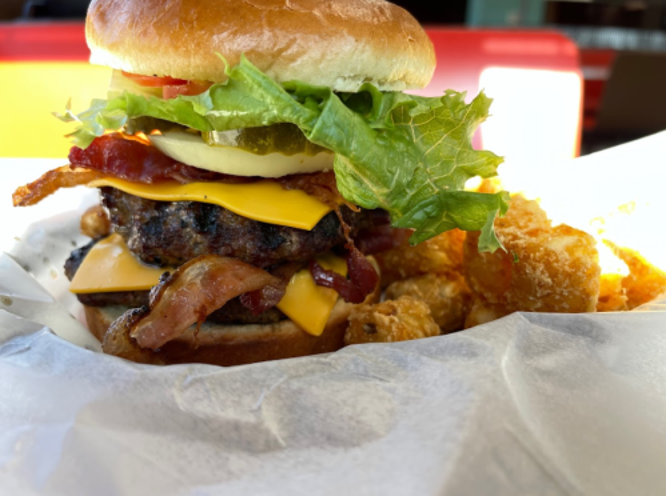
**How much jaw opening does the crispy tater tot located at (535, 264) require?
A. 32 mm
B. 49 mm
C. 21 mm
D. 75 mm**
A

**how big is the curly lettuce lengthwise
A. 143 mm
B. 87 mm**
A

**what is distance between the bottom bun located at (236, 339) and the white onion slice located at (235, 158)
A. 234 mm
B. 32 mm
C. 120 mm
D. 62 mm**
D

**Between the crispy tater tot located at (535, 264) and the curly lettuce located at (358, 134), what's the distance?
A. 38 mm
B. 20 mm
C. 73 mm
D. 10 mm**
C

